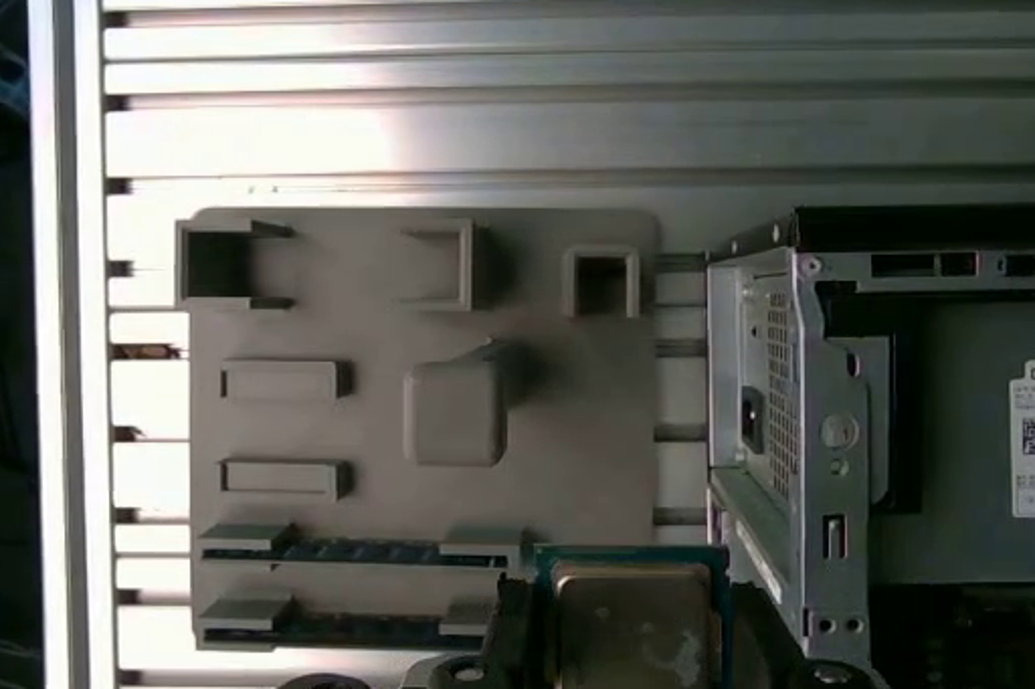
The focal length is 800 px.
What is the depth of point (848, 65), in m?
0.370
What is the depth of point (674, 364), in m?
0.375
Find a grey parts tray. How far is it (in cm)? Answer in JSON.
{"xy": [423, 378], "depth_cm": 23.2}
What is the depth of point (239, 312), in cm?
37.3
